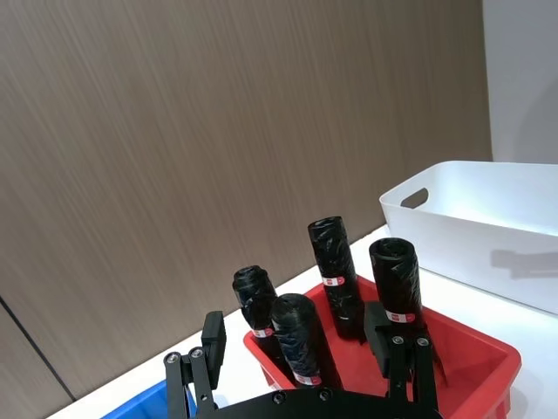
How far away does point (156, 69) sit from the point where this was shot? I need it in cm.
48.8cm
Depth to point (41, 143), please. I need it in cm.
44.3cm
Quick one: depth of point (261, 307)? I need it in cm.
37.4cm
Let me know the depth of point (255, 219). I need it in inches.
23.4in
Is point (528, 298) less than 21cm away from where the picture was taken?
nope
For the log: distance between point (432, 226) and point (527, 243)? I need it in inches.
4.9in
